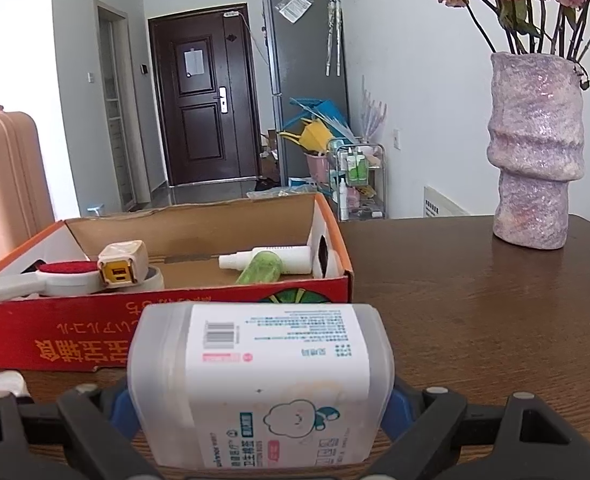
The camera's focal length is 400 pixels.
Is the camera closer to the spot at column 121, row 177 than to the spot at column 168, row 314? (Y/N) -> N
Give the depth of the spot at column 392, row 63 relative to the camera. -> 166.3 cm
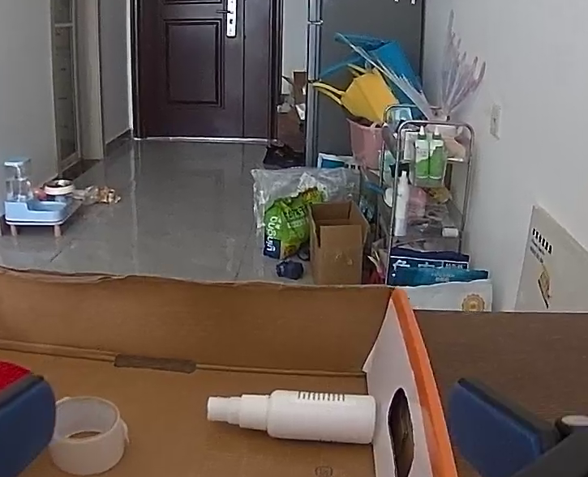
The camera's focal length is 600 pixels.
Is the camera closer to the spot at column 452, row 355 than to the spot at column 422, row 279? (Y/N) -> Y
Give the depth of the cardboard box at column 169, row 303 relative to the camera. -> 39.2 cm
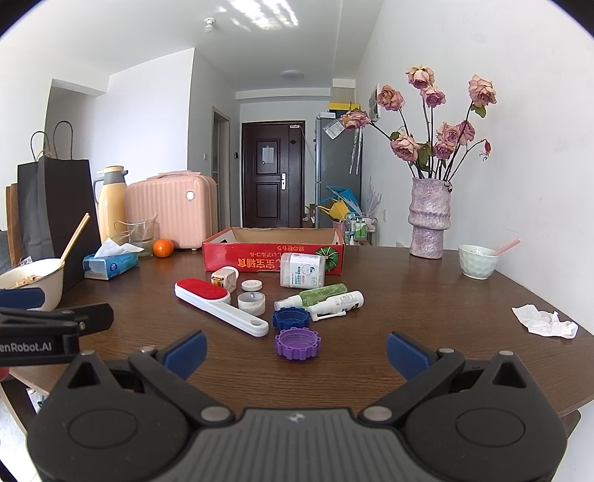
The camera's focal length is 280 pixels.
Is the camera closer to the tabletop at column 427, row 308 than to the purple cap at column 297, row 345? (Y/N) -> N
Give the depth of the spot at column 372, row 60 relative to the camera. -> 209.2 cm
